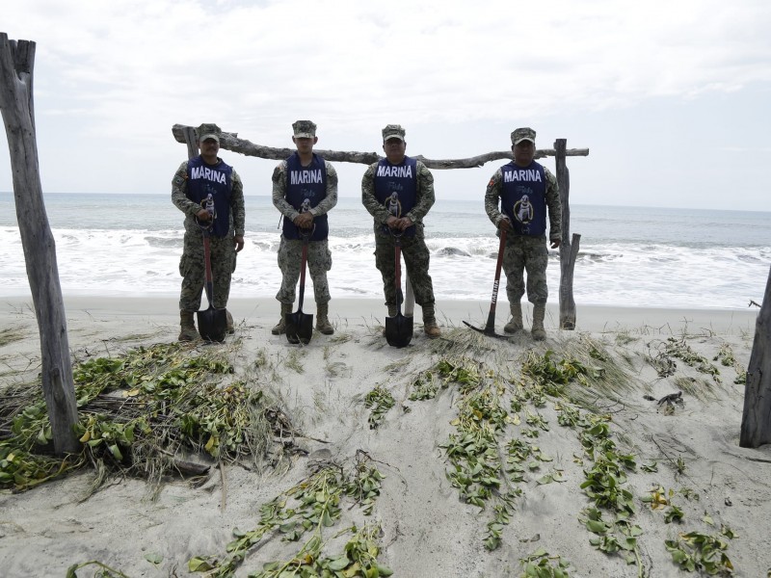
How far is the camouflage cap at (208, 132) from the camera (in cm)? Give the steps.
Edges: (196, 132), (221, 132)
Real size ≈ 22.9 cm
Apparent size = 221 − 196 = 25 px
Focal length ≈ 570 px
Distance = focal length × real size ÷ apparent size = 570 × 22.9 ÷ 25 = 522.1 cm
